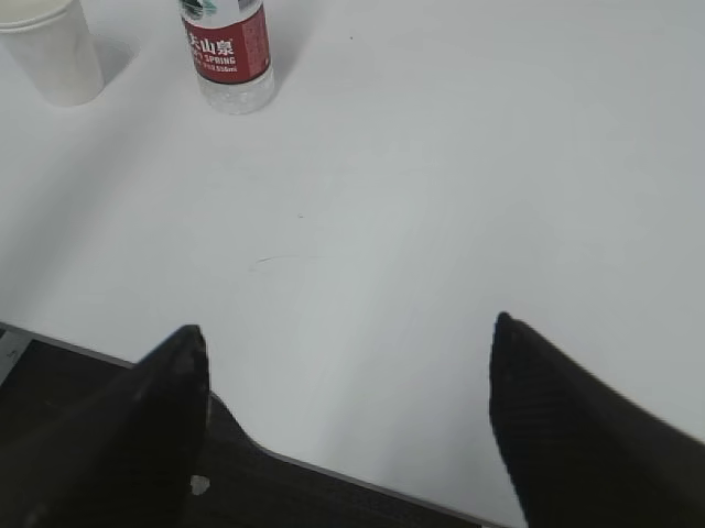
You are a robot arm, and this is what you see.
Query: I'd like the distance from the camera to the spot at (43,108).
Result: It's roughly 0.460m from the lens.
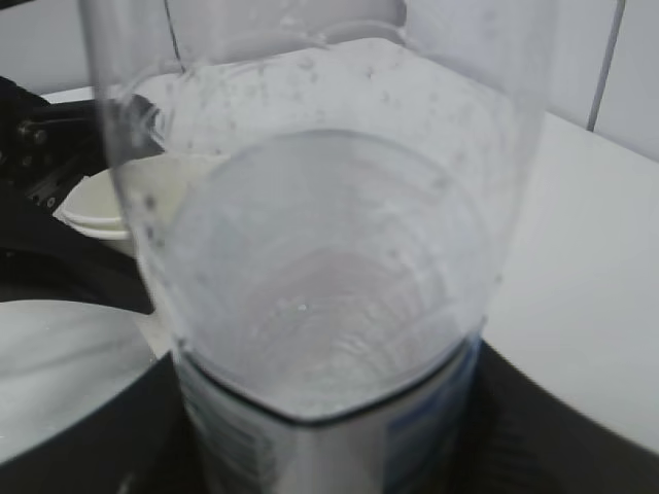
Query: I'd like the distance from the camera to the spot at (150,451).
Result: It's roughly 0.066m from the lens.
